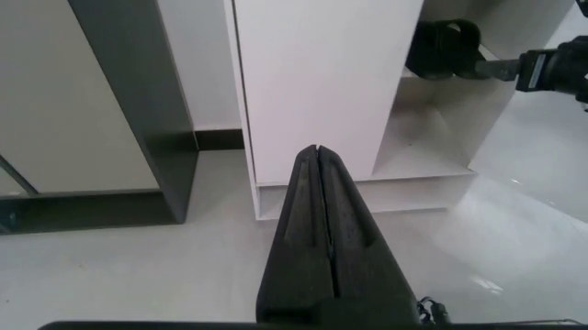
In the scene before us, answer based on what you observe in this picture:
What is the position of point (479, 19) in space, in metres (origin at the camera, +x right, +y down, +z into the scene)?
(0.373, -0.303, 0.601)

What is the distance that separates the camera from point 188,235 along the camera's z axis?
0.669m

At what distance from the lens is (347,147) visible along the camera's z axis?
54.8 centimetres

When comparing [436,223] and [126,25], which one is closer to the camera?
[126,25]

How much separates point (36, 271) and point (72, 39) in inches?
19.86

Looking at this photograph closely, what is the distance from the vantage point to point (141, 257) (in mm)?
633

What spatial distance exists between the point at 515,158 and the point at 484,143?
0.189ft

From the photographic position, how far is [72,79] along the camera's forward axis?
1.331 feet

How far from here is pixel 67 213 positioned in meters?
0.669

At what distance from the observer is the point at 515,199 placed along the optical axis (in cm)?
75.9

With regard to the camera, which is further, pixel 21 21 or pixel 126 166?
pixel 126 166

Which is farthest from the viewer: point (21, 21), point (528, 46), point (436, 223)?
point (436, 223)

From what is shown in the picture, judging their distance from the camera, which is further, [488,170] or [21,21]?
[488,170]

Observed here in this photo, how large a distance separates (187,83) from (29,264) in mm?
504

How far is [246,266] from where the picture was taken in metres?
0.623

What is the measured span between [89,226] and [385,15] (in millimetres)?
709

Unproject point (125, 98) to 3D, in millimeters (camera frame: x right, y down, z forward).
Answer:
(-249, -106, 443)

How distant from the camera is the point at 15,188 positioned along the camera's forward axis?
544mm

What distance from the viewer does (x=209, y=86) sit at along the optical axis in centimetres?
71.3

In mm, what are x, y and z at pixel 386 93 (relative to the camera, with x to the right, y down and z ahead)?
(145, -120, 470)

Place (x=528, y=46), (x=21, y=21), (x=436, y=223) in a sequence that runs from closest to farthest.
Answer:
(x=21, y=21) → (x=528, y=46) → (x=436, y=223)

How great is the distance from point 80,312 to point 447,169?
77.5 cm

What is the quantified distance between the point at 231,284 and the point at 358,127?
39.1cm
